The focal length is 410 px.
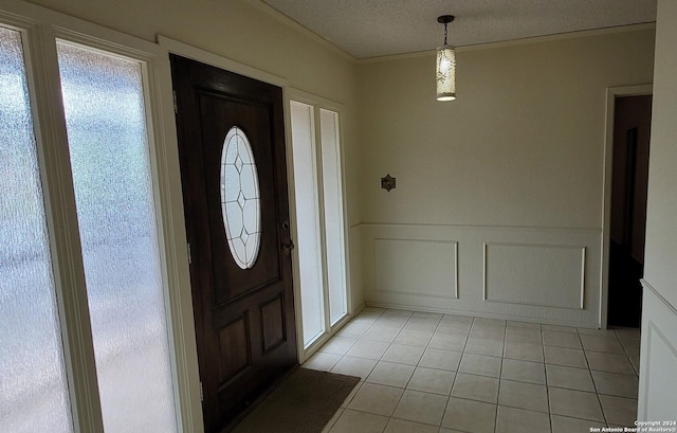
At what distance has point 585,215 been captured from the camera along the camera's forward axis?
3609mm

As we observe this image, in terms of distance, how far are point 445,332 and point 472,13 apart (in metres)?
2.61

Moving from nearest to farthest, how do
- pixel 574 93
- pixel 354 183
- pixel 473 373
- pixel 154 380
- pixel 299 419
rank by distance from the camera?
pixel 154 380 → pixel 299 419 → pixel 473 373 → pixel 574 93 → pixel 354 183

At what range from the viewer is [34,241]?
1470mm

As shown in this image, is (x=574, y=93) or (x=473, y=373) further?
(x=574, y=93)

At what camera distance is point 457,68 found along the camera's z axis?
385 centimetres

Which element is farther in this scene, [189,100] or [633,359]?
[633,359]

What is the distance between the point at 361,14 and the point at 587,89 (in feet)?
6.78

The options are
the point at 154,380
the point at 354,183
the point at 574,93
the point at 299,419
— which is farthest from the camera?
the point at 354,183

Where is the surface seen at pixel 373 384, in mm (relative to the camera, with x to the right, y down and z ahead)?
(245, 1162, 2857)

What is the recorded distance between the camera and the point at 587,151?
11.6ft

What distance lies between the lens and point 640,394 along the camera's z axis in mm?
2010

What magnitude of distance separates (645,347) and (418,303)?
2.43 meters

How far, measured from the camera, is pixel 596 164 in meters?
3.53

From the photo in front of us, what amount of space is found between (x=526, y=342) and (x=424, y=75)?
2.56 metres

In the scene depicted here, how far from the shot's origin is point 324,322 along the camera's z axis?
11.8 ft

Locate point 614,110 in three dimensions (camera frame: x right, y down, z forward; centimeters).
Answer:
(228, -88, 343)

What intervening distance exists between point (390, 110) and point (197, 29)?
2338mm

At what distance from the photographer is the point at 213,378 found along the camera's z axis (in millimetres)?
2295

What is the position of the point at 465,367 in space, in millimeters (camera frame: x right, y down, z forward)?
(940, 1115, 3049)

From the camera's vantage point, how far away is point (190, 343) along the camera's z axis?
2.13 metres

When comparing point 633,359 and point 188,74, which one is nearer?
point 188,74

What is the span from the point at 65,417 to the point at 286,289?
62.3 inches
